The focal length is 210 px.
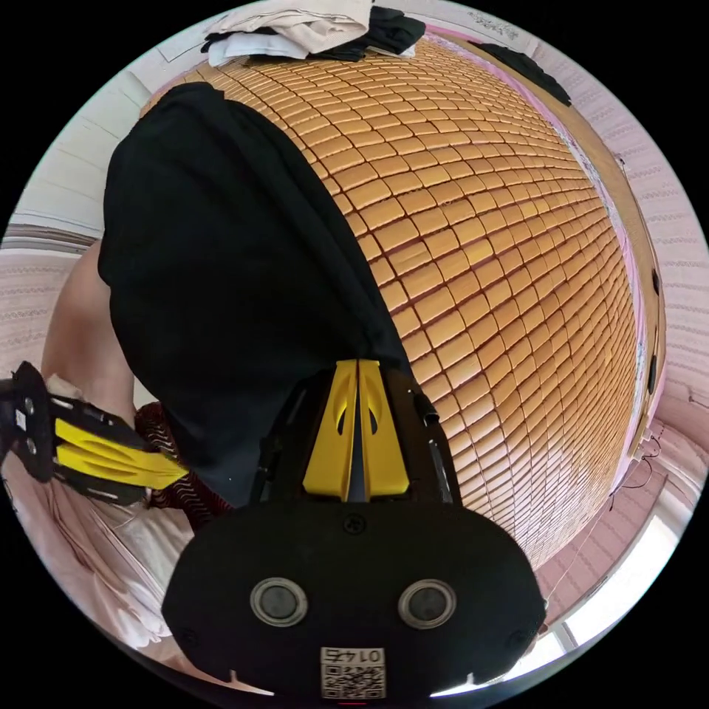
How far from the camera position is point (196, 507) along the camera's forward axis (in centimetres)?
24.7

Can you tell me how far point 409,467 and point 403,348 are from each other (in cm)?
9.6

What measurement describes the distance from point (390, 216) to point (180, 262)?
16.9cm

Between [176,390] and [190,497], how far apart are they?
10.95 inches

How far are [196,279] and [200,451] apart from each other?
145 mm

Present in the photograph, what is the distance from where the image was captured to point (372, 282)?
134 millimetres

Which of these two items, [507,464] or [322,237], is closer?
[322,237]

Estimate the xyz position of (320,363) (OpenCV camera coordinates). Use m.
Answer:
(-0.025, 0.001, 0.142)

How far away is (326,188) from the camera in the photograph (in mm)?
121

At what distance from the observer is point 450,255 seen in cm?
14.1

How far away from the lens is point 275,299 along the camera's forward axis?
132 mm

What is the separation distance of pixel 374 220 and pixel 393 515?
6.60 inches

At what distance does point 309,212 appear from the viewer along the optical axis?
121 mm

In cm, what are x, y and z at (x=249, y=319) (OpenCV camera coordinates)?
(-7.4, -3.0, 13.3)

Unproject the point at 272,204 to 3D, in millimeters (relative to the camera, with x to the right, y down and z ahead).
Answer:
(-61, -115, 119)

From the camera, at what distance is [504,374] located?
0.526 feet

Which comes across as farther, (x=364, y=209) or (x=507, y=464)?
(x=507, y=464)

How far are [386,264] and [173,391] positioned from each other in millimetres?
200

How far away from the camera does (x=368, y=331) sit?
0.460 ft

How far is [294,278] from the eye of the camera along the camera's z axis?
0.431 ft
